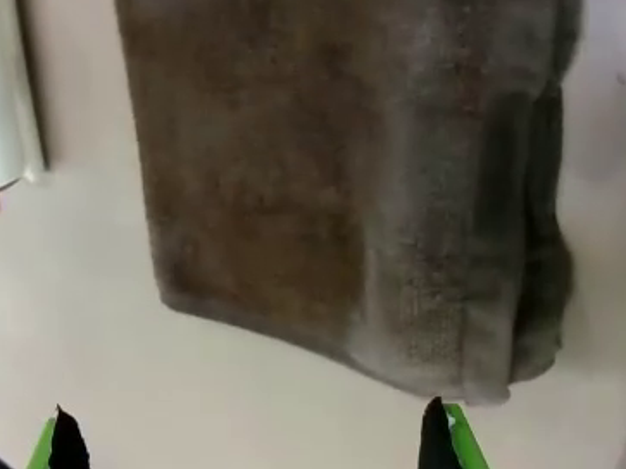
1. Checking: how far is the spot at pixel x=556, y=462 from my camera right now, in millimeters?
Around 200 mm.
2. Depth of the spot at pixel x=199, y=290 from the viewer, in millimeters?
Roughly 249 mm.
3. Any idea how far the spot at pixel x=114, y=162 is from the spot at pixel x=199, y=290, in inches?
My estimate is 2.7 in.
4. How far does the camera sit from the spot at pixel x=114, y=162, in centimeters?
I'd estimate 26.5 cm.
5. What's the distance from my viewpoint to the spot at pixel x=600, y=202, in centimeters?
Somewhere near 16.1 cm.
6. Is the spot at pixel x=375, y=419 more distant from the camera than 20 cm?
yes
